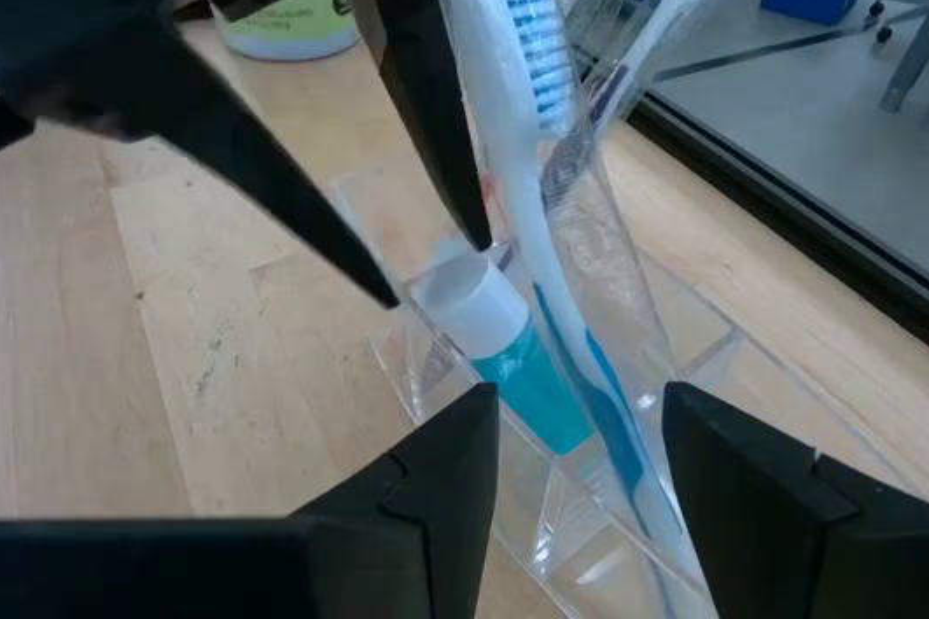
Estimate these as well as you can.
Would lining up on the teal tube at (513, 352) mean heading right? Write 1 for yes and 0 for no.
0
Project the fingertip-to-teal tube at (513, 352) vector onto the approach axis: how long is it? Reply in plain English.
Still 0.054 m.
